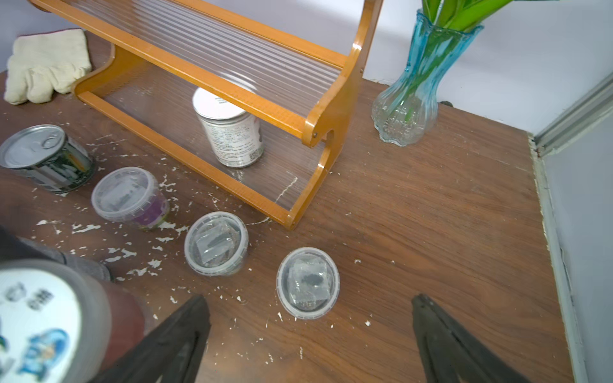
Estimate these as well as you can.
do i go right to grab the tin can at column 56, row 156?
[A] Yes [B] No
[B]
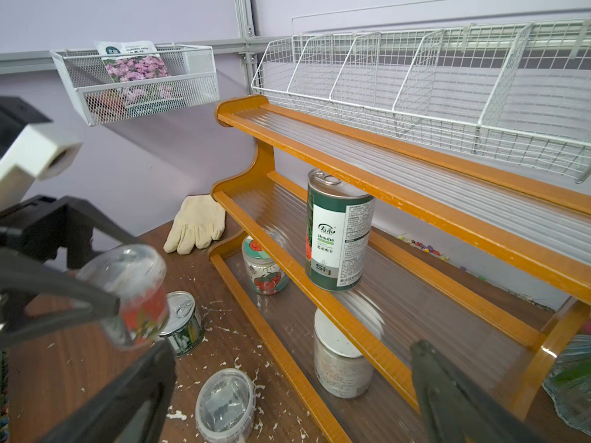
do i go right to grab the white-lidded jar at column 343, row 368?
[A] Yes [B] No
[A]
